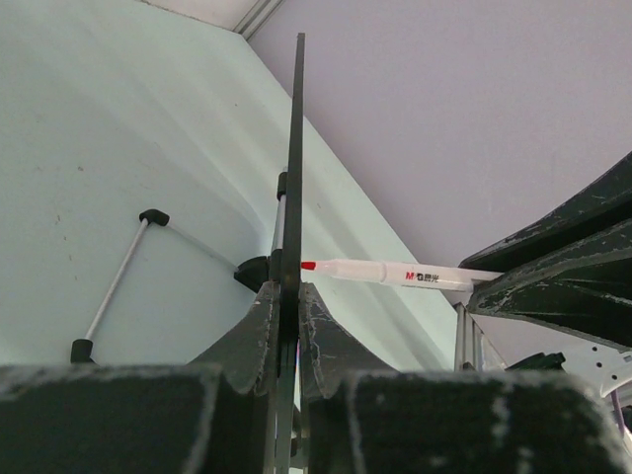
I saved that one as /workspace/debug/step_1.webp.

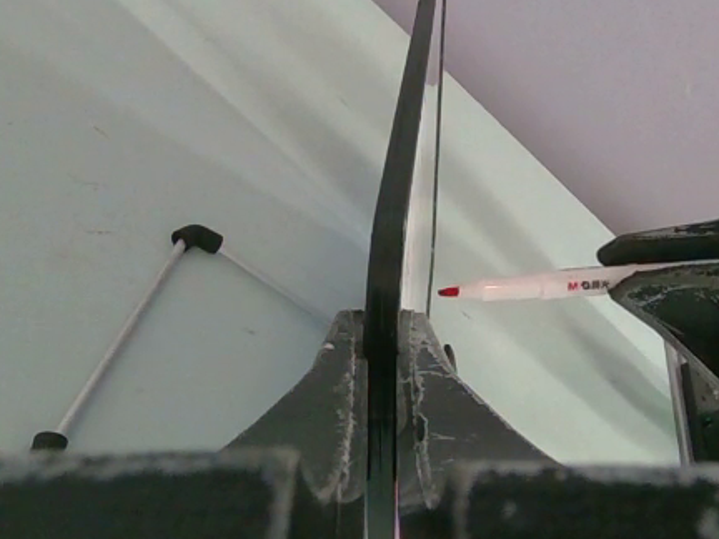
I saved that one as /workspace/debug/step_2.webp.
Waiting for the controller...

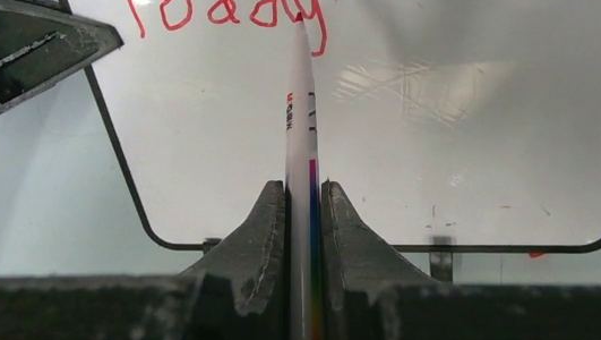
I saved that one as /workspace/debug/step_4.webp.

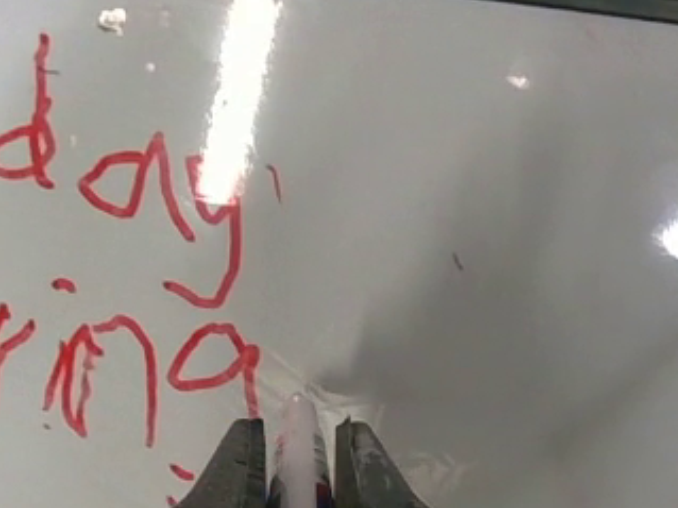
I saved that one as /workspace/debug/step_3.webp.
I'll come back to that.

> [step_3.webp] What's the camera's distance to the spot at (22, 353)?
Approx. 218 mm
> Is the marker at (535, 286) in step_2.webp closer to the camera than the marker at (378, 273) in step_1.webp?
No
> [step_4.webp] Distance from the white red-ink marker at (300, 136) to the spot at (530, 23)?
Approx. 140 mm
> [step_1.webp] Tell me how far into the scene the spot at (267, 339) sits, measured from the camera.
Approx. 92 mm
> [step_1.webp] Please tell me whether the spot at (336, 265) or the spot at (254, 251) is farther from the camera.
The spot at (254, 251)
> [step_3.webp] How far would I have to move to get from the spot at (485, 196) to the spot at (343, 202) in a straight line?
Approx. 31 mm
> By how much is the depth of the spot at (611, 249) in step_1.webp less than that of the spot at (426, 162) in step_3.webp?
37 mm
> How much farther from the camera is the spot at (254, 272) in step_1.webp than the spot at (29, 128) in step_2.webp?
61 mm
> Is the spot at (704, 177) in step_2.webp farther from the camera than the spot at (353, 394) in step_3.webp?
Yes
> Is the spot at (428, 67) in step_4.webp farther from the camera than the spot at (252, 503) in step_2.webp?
Yes
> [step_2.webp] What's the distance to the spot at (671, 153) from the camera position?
Approx. 794 mm
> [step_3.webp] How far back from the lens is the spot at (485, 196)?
Approx. 203 mm
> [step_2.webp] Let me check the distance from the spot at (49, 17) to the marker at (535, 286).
Approx. 306 mm
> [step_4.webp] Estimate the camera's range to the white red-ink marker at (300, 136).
Approx. 149 mm
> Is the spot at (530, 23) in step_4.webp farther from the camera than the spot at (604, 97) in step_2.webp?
No
